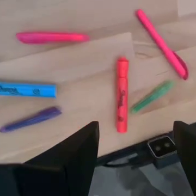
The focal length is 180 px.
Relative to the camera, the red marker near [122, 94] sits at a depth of 11 inches.
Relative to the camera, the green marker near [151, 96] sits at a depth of 12 inches.
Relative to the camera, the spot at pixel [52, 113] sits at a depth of 11 inches.
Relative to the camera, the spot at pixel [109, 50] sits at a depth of 10 inches.
